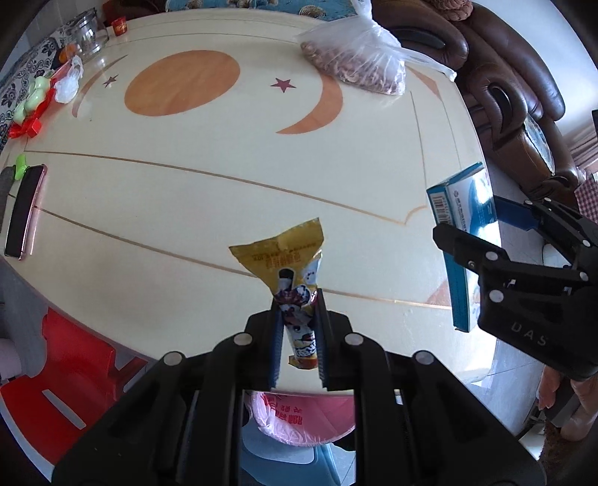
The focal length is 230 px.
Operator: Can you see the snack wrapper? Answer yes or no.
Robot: yes
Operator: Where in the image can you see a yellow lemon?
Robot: not in view
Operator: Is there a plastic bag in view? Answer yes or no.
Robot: yes
